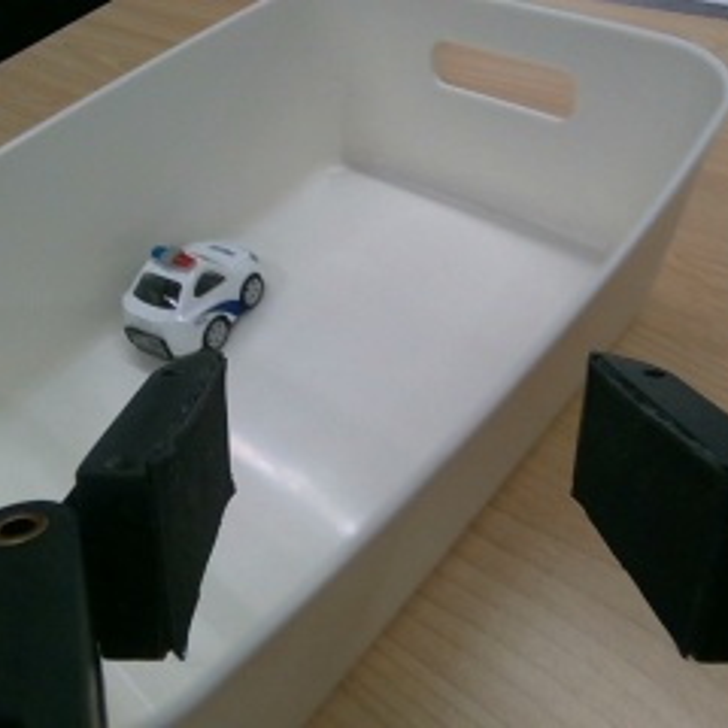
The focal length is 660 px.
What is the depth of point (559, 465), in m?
0.231
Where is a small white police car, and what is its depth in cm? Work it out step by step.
Position in the image: (198, 280)
Endpoints: (123, 306), (261, 292)
Apparent size = sqrt((261 - 123)^2 + (306 - 292)^2) = 139 px
Actual size ≈ 5.9 cm
Depth = focal length * actual size / apparent size = 660 * 5.9 / 139 = 28.0 cm
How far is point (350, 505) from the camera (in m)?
0.231
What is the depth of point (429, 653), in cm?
19.8
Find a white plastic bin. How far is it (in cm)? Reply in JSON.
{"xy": [453, 216], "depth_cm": 32.1}
